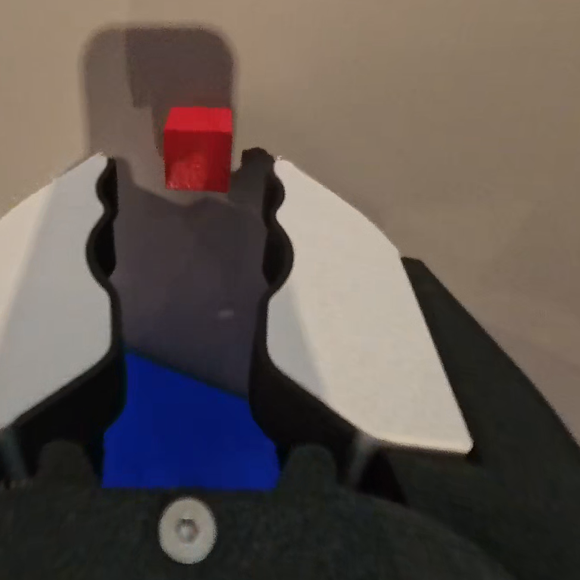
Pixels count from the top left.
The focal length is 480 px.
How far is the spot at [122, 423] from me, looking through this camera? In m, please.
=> Approx. 0.183 metres
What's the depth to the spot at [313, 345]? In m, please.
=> Approx. 0.079 metres
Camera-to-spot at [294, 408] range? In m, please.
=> Approx. 0.075 metres
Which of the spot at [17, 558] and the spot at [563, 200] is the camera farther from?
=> The spot at [563, 200]
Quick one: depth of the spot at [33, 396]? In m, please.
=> Approx. 0.064 metres
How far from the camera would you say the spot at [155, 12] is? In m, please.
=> Approx. 0.124 metres
